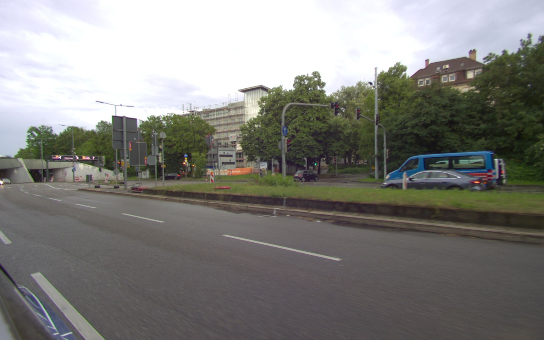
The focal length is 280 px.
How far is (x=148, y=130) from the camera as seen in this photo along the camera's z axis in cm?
6344

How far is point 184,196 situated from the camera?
606 inches

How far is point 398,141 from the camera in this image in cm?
2893

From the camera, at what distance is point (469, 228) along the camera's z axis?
6670mm

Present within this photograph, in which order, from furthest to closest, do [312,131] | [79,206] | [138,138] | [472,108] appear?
[312,131] > [472,108] > [138,138] > [79,206]

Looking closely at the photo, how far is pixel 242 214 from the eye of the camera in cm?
1135

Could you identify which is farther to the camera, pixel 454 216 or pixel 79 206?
pixel 79 206

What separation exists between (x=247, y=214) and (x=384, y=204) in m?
5.12

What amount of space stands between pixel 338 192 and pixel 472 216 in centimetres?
623

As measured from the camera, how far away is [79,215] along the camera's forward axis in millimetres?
11456

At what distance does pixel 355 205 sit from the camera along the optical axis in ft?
29.0

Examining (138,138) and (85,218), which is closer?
(85,218)

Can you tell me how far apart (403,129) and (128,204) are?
82.1 feet

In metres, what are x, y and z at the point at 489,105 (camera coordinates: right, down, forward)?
(20.65, -5.77, 26.37)

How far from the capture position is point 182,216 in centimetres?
1065

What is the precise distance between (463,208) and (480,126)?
94.0ft

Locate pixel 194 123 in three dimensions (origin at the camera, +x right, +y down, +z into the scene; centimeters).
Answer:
(-1658, -1000, 6382)

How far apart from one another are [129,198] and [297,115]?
1360 inches

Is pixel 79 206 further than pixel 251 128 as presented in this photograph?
No

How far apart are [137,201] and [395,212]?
14.5 m

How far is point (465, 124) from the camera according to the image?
27336 mm

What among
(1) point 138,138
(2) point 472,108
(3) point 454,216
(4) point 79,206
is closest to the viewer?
(3) point 454,216

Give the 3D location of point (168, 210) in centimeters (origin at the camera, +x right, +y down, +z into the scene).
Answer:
(-440, 179, 1249)
